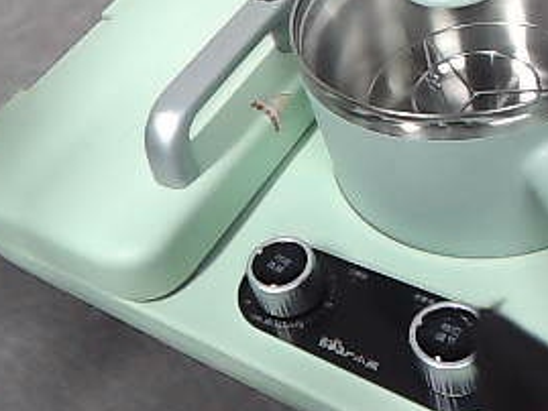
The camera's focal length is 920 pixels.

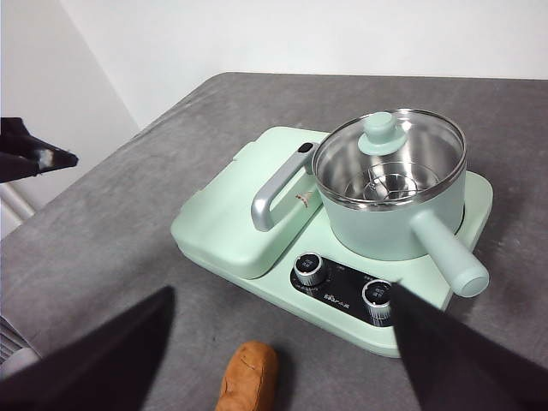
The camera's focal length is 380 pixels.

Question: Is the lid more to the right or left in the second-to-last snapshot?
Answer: right

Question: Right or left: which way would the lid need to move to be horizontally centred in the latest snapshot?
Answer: left

